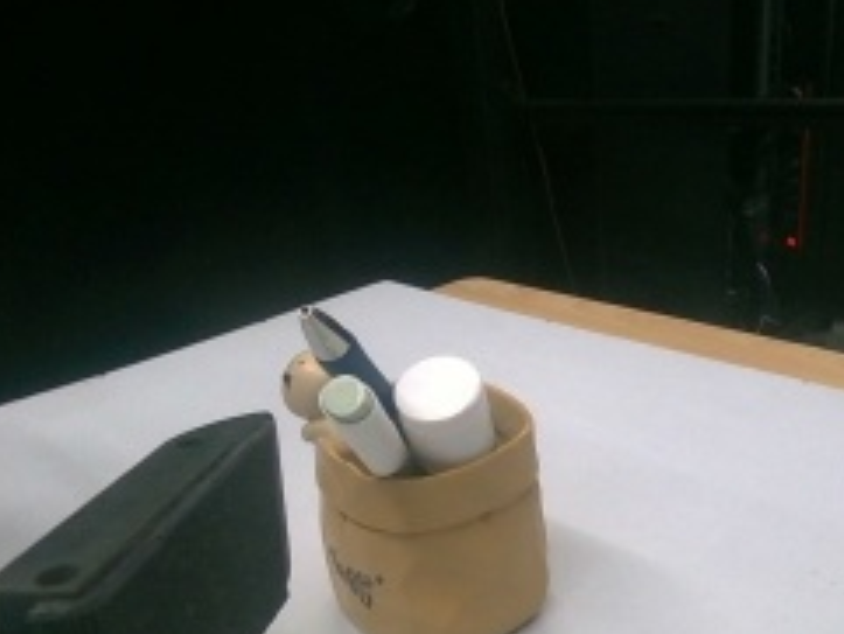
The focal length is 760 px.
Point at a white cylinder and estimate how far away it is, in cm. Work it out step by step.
Pixel: (436, 390)
Edge pixels: (427, 359), (461, 462)
Size in the image = sqrt((461 - 427)^2 + (462 - 359)^2) = 108 px
Physical size ≈ 3.2 cm
Depth = focal length * physical size / size in the image = 760 * 3.2 / 108 = 22.5 cm
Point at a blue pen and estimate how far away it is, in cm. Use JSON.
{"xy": [334, 345], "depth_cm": 19.1}
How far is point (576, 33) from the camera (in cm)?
141.0
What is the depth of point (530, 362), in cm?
49.9
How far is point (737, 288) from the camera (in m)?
1.952
